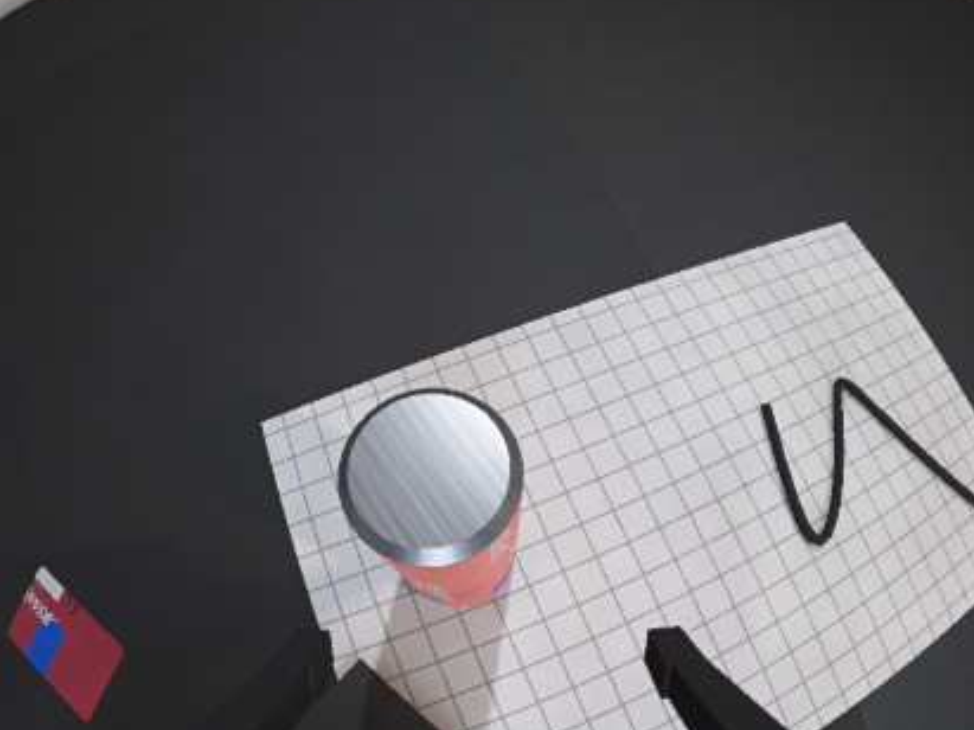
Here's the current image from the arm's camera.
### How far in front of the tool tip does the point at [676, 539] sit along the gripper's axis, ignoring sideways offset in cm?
In the pointing direction, the distance still to close between the jaws and the point at [676, 539] is 13.1 centimeters.

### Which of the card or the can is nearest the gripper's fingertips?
The fingertips lie closer to one of the card and the can: the can.

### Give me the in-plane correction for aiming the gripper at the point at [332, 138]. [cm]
In its own frame, the gripper should go toward the point at [332, 138] by 12.1 centimeters left and 23.2 centimeters up.

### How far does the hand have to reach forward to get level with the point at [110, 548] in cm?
Only counting the approach direction, the point at [110, 548] is forward of the fingertip plane by 13.1 centimeters.

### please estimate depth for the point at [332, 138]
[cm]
The range from the camera to the point at [332, 138] is 40.7 centimeters.

